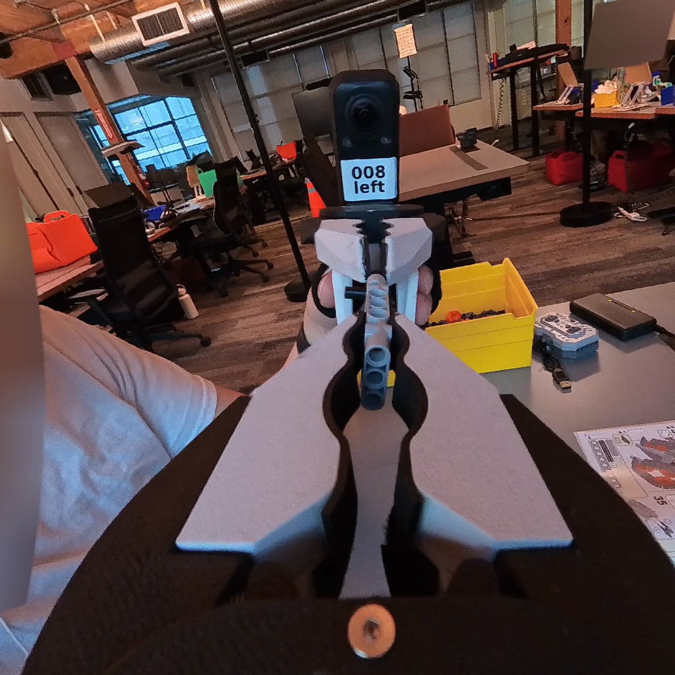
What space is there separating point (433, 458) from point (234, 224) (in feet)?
12.742

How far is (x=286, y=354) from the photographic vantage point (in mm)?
2447

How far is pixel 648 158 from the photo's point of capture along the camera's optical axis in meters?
3.073

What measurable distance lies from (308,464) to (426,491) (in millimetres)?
23

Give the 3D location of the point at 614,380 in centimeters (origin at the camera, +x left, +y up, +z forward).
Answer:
(-37.3, -5.8, 50.1)

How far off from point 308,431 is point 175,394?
37.8cm

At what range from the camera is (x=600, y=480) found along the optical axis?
0.225ft

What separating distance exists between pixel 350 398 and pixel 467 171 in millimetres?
1838

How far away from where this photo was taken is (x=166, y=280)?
2.853 meters

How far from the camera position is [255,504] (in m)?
0.071

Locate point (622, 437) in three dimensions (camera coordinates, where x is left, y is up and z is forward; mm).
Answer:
(-325, -114, 420)

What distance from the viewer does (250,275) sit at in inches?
163.36

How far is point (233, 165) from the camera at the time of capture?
377.9 cm

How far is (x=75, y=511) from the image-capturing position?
13.29 inches

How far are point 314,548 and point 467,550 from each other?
2.7cm

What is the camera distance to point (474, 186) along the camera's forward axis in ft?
5.335

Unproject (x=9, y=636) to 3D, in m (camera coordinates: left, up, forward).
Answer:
(0.212, -0.197, 0.282)

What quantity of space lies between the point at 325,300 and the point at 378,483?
28.9 cm
